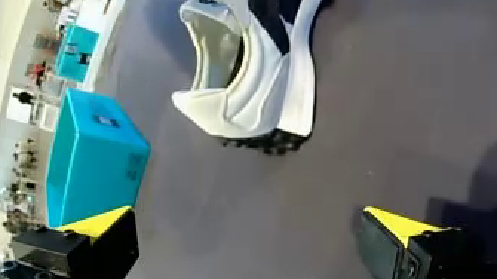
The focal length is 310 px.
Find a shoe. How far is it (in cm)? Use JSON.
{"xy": [247, 20], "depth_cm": 27.5}
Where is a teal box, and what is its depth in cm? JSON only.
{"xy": [98, 158], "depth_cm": 48.9}
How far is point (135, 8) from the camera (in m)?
0.911
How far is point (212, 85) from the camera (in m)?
0.311
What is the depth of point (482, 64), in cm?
18.5
